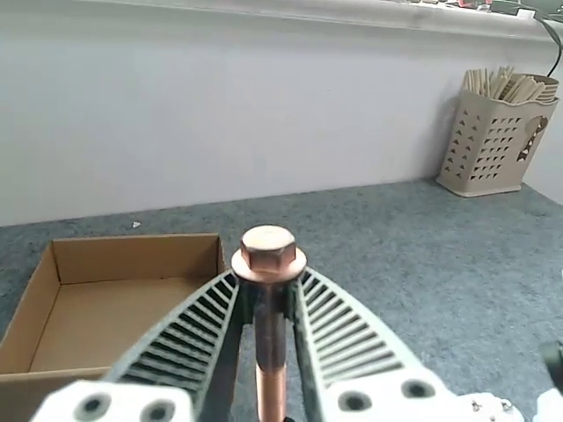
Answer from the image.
breadth of the beige basket @ (497, 134) - 14 cm
3D dist the beige basket @ (497, 134) to the cardboard box @ (97, 292) - 58 cm
depth of the cardboard box @ (97, 292) - 37 cm
